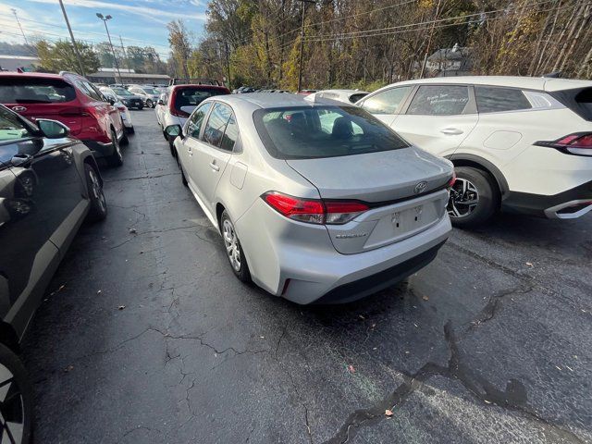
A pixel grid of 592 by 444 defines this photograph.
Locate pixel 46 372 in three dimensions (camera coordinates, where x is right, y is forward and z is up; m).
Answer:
(-1.63, 1.87, -0.98)

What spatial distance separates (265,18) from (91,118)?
3453 cm

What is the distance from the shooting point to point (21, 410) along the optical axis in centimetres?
138

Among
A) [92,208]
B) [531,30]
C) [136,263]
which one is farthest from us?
[531,30]

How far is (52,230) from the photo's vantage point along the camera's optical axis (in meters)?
2.22

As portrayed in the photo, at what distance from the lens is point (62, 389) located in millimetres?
1768

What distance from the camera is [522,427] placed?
161cm

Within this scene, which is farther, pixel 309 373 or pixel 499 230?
pixel 499 230

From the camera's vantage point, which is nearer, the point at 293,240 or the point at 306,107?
the point at 293,240

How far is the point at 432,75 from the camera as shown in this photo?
16672 millimetres

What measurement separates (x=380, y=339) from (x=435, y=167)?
1.35m

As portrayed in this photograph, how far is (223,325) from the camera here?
2.27 m

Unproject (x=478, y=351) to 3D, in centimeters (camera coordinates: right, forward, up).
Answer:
(132, 207, -93)

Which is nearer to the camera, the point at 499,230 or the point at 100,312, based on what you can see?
the point at 100,312

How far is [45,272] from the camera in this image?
1.97 metres

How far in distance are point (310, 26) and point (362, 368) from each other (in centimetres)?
2965

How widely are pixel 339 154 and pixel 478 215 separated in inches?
97.4

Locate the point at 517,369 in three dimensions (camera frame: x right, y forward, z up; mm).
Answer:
(1495, 1936, -996)

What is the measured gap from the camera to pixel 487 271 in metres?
2.98

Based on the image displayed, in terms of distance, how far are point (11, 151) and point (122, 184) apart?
367 cm

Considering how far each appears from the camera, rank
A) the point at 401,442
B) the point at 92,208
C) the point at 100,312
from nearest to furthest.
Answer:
the point at 401,442
the point at 100,312
the point at 92,208

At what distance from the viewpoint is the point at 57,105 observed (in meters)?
4.69

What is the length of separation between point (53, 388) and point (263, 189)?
1.79 meters
